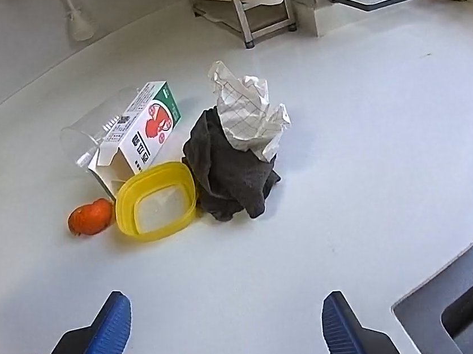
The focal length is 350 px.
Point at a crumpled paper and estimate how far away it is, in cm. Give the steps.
Location: (250, 109)
Edge pixels: (215, 98), (285, 130)
Size in the image = sqrt((285 - 215)^2 + (130 - 98)^2) = 77 px
Real size ≈ 5.3 cm
Distance = focal length * real size / size in the image = 350 * 5.3 / 77 = 24.1 cm
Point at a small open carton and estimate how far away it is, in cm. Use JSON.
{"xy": [145, 135], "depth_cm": 32.0}
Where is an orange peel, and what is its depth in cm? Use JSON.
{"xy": [92, 217], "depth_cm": 29.3}
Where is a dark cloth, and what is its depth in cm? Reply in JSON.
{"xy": [229, 171], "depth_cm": 25.7}
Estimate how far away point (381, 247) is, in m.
0.223
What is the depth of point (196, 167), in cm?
27.2
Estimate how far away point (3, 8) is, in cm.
41.6
